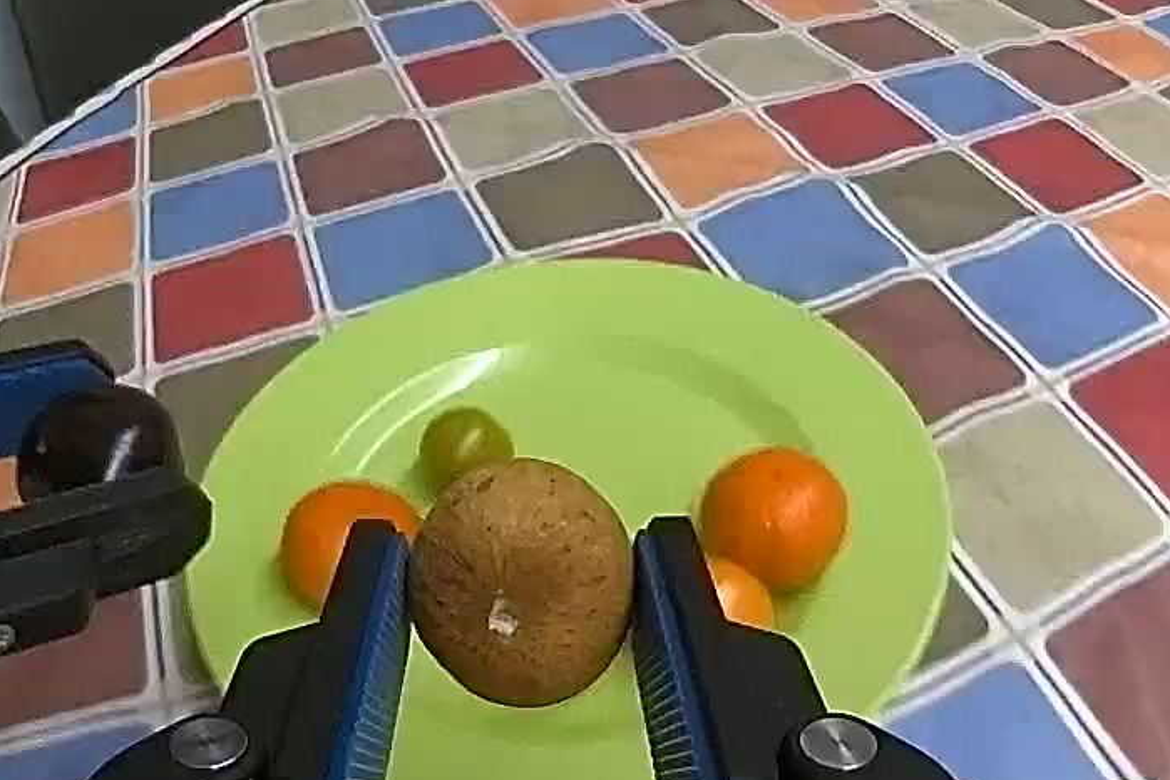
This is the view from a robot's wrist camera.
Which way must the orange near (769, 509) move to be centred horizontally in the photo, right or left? Left
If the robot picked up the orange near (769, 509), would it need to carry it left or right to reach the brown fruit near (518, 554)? Left
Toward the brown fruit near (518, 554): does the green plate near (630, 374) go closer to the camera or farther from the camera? Closer
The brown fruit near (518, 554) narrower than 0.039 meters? Yes
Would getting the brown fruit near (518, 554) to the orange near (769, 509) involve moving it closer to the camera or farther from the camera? Farther
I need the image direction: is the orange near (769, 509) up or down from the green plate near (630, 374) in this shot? Down
